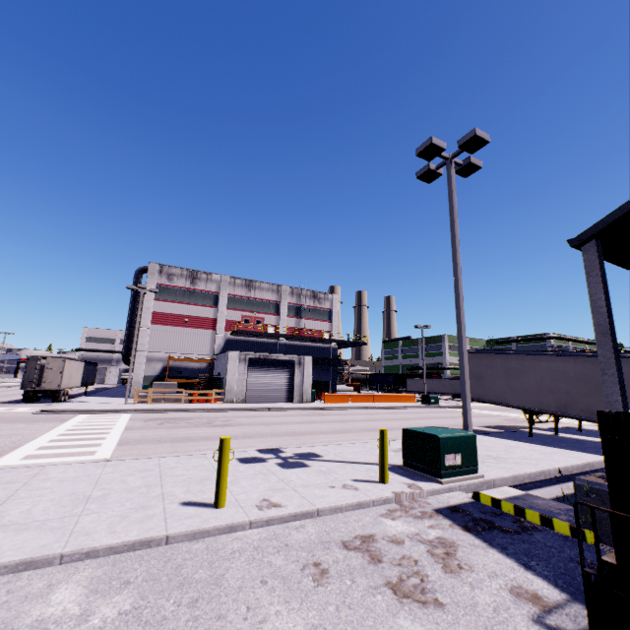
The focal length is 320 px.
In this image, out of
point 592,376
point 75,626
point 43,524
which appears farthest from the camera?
point 592,376

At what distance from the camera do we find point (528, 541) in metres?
5.04

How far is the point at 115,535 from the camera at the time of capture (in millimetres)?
4547

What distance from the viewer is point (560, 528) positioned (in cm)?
542

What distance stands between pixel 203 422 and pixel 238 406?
9002mm

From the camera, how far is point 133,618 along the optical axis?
3203 millimetres

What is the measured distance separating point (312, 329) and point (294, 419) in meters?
23.6

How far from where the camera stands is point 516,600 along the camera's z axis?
11.9ft

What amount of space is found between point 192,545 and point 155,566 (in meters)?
0.61

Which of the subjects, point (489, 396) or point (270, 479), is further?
point (489, 396)

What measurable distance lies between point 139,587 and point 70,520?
2.25 m

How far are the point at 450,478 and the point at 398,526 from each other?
2.72 metres

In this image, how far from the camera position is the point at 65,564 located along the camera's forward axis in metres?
4.08

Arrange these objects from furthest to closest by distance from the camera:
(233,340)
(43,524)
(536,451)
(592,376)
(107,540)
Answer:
(233,340)
(592,376)
(536,451)
(43,524)
(107,540)

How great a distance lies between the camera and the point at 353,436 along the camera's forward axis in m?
15.1

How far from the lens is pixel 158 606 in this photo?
133 inches

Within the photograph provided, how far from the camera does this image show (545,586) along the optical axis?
3.93 metres

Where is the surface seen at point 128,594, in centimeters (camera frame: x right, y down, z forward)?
(-211, 315, 356)

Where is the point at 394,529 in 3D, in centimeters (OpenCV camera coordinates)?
(134, 363, 534)

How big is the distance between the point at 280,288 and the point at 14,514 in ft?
125

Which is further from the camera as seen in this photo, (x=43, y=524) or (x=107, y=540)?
(x=43, y=524)

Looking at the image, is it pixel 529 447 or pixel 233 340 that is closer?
pixel 529 447

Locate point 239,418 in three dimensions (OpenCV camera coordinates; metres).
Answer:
(-4.91, 6.77, 20.53)
